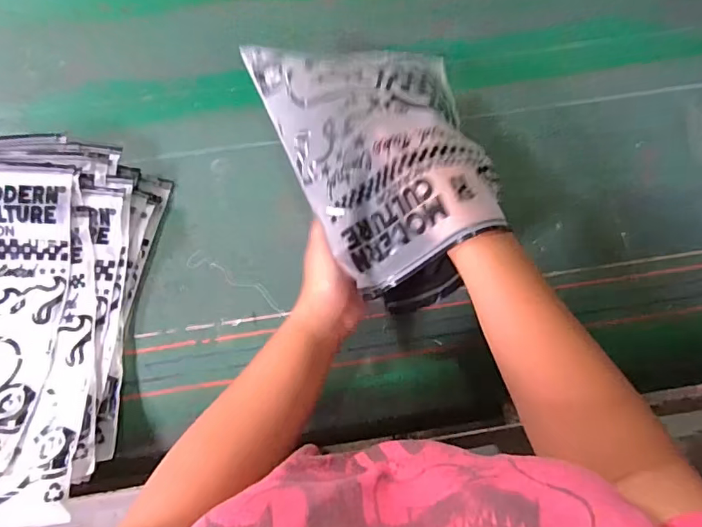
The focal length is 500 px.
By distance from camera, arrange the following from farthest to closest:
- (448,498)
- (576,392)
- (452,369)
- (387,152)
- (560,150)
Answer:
(560,150)
(452,369)
(387,152)
(576,392)
(448,498)

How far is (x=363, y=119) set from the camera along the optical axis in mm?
437

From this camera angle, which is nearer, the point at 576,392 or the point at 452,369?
the point at 576,392

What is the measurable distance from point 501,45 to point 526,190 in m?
0.225

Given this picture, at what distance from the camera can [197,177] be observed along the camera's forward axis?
1.970ft

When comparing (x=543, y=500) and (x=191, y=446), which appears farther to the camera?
(x=191, y=446)

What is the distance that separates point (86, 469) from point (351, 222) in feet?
1.065

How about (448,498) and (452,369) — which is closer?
(448,498)

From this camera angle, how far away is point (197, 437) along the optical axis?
1.236 ft

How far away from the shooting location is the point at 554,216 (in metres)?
0.588

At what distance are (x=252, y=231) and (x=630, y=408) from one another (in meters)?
0.406

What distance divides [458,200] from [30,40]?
64.7 cm

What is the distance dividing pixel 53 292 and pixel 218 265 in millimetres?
172

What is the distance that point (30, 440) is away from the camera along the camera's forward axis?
458mm

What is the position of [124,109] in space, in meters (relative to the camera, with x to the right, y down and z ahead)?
(-0.286, -0.194, 0.634)

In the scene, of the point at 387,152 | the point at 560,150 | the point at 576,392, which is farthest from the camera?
the point at 560,150

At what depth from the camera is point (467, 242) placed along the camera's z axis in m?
0.387

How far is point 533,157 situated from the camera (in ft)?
1.978

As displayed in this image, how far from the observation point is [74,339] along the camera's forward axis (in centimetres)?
51.4

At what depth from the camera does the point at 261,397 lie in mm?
394

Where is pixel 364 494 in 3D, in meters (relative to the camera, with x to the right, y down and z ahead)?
(0.007, 0.129, 0.281)

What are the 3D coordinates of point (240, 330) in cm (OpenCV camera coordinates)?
(-11.9, 7.2, 54.0)

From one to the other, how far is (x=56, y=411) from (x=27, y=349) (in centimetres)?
7.9
